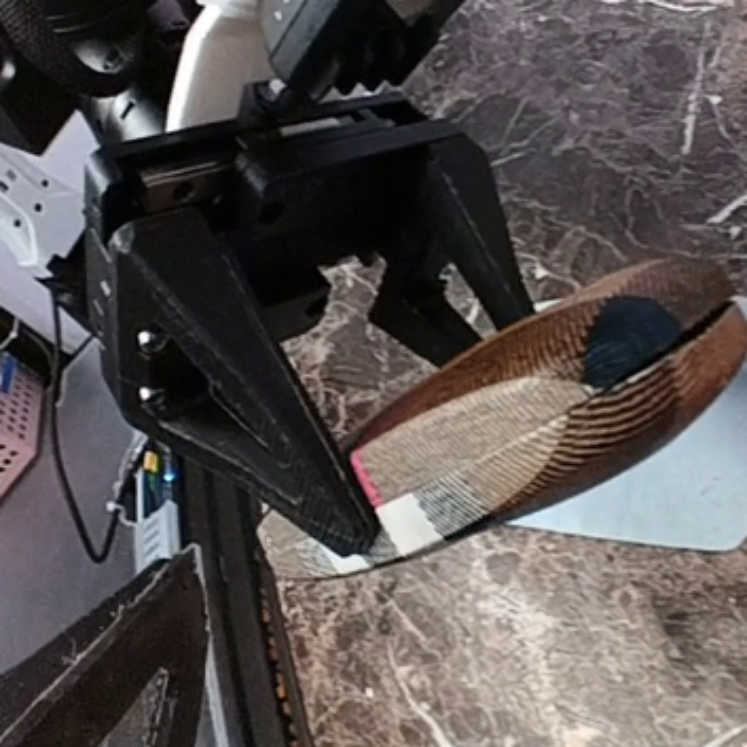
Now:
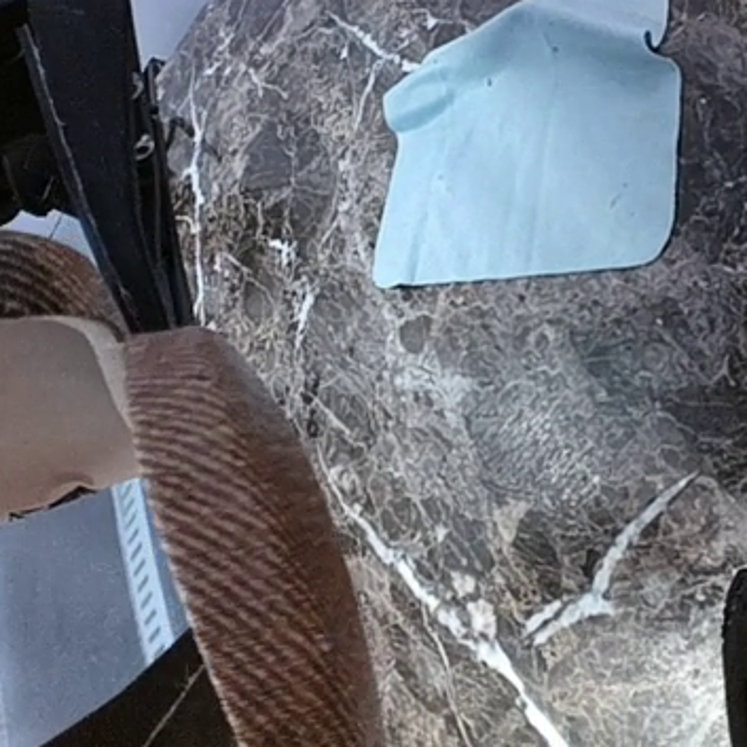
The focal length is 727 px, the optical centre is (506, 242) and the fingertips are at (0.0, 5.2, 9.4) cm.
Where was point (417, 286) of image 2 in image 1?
[509, 526]
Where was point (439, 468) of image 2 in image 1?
[513, 688]
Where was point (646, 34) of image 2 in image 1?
out of view
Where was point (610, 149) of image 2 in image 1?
[705, 445]
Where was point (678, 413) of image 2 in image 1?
[738, 676]
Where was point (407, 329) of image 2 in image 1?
[494, 560]
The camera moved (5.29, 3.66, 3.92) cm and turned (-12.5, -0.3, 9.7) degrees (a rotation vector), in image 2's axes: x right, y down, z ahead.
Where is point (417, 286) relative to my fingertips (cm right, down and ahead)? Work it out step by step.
Match in image 1: (509, 526)
Lens distortion: noticeable, but triangulation still works here
Corrected for the turn = (509, 526) rotated by (12.5, 0.3, -9.7) degrees = (545, 351)
Disparity in x = 545 - 417 = 128 px
Pixels from centre = 545 - 506 = 39 px
Depth = (focal length * move right - pixels from centre * move ahead) / disparity = (727 * 5.29 - 39 * 3.92) / 128 = (3845.83 - 152.88) / 128 = 3692.95 / 128 = 28.9 cm
Right of the camera = (x - centre x) * depth / focal length = (417 - 506) * 28.9 / 727 = -3.5 cm
Down from the camera = (y - centre y) * depth / focal length = (286 - 242) * 28.9 / 727 = 1.7 cm
Offset = (right, down, depth) - fingertips = (-3.5, 1.7, 28.9) - (0.0, 5.2, 9.4) = (-3.5, -3.5, 19.5) cm
Between the fingers? no
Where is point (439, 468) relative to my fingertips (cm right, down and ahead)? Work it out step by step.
Match in image 1: (513, 688)
Lens distortion: too large to triangulate
Depth by eye: about 24.3 cm
Right of the camera: about -2.3 cm
Down from the camera: about 7.8 cm
Offset = (right, down, depth) - fingertips = (-2.3, 7.8, 24.3) - (0.0, 5.2, 9.4) = (-2.3, 2.6, 14.9) cm
Between the fingers? no
